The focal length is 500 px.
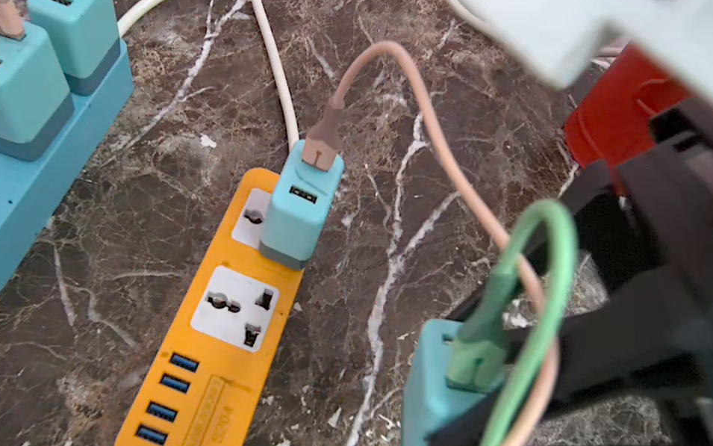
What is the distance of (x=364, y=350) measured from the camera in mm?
276

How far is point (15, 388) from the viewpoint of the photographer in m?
0.218

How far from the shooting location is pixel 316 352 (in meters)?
0.267

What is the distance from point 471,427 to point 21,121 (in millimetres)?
228

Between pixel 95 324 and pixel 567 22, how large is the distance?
0.240 metres

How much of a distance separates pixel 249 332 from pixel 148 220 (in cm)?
9.7

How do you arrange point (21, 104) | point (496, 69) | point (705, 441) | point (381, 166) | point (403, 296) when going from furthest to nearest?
point (496, 69) > point (381, 166) > point (403, 296) > point (21, 104) > point (705, 441)

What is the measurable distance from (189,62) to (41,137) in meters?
0.135

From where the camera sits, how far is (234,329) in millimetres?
230

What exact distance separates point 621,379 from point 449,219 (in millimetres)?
238

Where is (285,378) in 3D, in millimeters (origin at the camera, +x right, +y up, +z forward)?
(-38, -77, 255)

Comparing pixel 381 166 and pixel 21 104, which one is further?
pixel 381 166

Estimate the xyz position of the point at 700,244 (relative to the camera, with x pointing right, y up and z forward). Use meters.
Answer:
(0.072, -0.005, 0.109)

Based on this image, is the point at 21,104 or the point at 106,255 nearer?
the point at 21,104

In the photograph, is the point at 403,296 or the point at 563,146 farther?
the point at 563,146

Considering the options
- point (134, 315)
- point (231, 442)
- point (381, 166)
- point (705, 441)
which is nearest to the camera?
point (705, 441)

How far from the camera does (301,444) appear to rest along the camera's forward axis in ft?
0.789

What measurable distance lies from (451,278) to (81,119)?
23.1 centimetres

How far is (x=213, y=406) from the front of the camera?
0.685ft

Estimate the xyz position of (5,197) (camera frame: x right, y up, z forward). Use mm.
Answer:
(-168, 11, 233)

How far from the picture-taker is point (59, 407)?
0.719 ft

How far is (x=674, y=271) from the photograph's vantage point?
0.108m

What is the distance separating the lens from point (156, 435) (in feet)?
0.655
